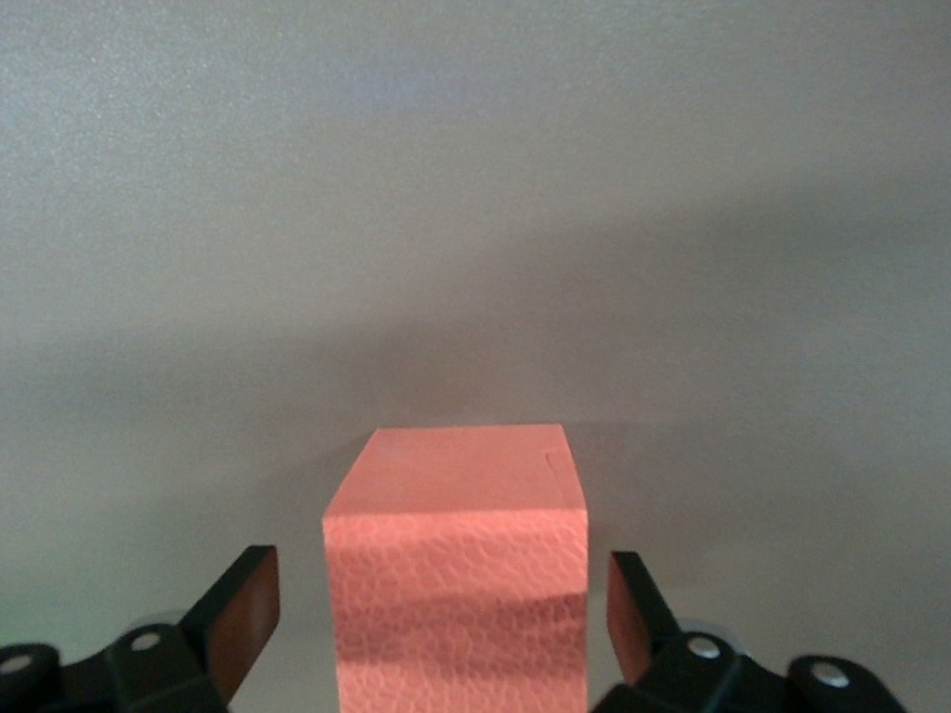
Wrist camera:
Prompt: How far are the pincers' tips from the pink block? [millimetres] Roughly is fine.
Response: About 44 mm.

